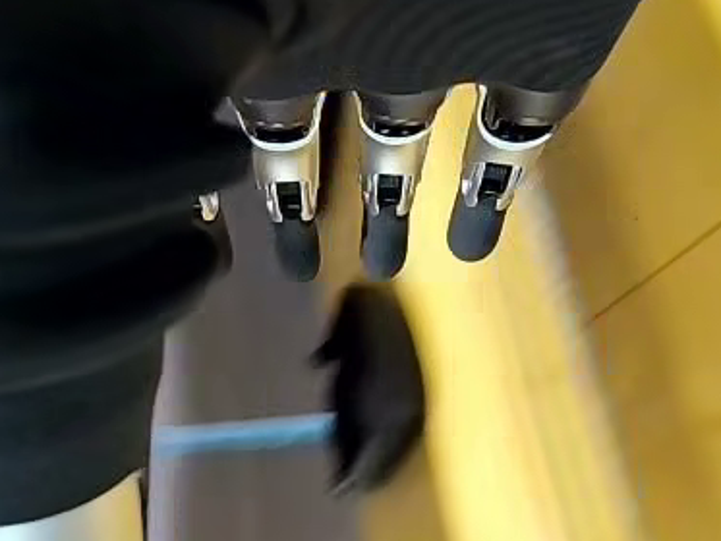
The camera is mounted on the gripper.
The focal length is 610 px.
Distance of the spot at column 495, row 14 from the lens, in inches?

3.1 in.

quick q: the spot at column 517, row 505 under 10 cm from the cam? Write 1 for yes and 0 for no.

0

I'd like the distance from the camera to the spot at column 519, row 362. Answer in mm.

281 mm.

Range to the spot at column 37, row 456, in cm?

6.0 cm.

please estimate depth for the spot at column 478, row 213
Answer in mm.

162 mm.

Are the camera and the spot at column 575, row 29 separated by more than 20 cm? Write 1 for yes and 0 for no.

0

